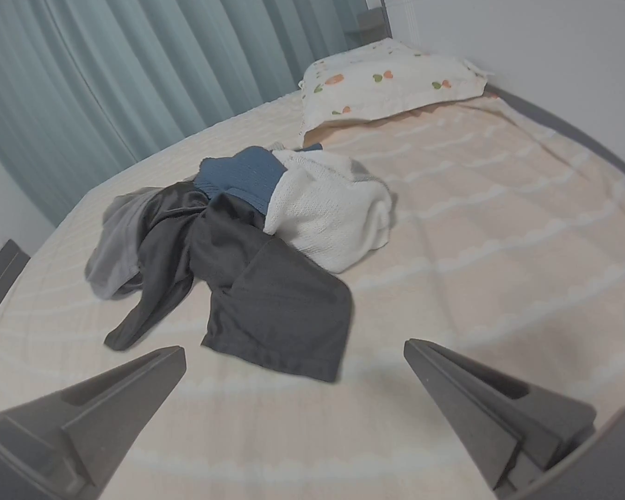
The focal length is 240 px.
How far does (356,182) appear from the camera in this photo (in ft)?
0.863

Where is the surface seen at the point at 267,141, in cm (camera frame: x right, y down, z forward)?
(-11.4, -28.3, 58.0)

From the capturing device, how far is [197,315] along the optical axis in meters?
0.273

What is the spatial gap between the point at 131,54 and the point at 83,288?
4.568 ft

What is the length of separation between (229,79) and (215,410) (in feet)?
4.805

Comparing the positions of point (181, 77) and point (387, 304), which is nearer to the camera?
point (387, 304)

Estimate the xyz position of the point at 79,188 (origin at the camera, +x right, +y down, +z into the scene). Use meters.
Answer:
(-1.987, -0.490, 1.448)

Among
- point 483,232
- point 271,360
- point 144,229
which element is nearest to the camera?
point 271,360

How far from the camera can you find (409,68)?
0.421 metres

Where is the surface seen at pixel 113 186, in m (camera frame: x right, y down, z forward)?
(-0.992, -0.302, 0.932)

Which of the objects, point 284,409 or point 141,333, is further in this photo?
point 141,333

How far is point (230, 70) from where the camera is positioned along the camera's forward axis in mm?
1053

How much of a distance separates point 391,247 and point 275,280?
0.427ft

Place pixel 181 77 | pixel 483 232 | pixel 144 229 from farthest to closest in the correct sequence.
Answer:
pixel 181 77 → pixel 144 229 → pixel 483 232

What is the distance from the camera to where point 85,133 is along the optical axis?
3.726ft

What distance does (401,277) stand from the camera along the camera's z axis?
0.766ft

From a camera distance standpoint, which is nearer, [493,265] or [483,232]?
[493,265]

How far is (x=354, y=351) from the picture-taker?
200mm

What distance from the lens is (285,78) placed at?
3.695 feet

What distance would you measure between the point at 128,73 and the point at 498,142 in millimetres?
1753

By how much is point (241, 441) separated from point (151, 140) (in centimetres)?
173.7

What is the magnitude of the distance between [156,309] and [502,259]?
40.6 centimetres

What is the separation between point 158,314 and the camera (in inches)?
10.89
